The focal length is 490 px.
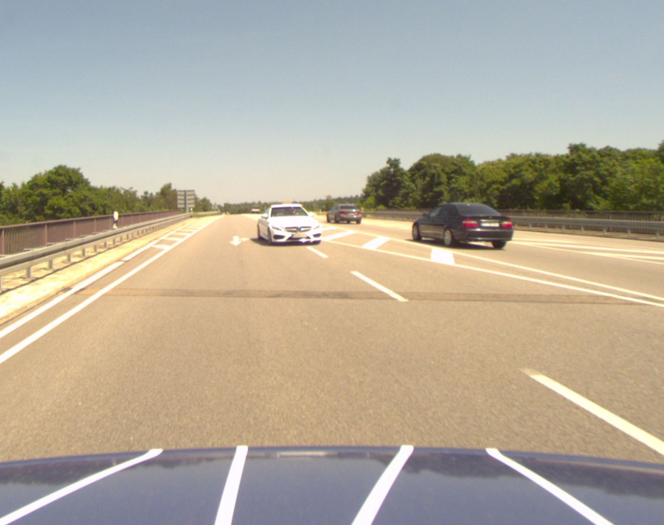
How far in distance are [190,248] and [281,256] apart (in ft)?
14.2

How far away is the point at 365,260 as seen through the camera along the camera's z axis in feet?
44.4

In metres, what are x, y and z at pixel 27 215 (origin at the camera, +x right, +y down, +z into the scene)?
(-46.20, -6.77, 66.18)

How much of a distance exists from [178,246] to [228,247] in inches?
82.2

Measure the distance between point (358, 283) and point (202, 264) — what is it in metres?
4.87

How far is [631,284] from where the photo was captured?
10406mm

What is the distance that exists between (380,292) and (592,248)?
12.4 m

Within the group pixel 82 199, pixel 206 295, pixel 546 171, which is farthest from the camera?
pixel 546 171

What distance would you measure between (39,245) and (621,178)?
177 feet

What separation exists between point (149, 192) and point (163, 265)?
59828 millimetres

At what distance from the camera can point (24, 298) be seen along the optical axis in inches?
306

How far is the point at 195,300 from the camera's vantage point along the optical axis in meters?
8.12

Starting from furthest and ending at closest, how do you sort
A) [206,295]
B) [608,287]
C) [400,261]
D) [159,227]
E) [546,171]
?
[546,171]
[159,227]
[400,261]
[608,287]
[206,295]

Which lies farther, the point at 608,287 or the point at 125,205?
the point at 125,205

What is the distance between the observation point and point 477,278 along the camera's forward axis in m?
10.5

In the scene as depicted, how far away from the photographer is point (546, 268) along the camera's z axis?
12.7 metres

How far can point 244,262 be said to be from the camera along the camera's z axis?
1332cm

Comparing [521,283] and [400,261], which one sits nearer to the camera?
[521,283]

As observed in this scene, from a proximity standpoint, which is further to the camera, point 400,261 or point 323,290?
point 400,261

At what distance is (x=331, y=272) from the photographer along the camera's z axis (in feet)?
37.7

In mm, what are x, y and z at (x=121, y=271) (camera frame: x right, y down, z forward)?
(-5380, 263, 11673)

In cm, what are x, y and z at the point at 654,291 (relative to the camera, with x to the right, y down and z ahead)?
(534, 42, 968)

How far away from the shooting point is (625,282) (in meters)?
10.6
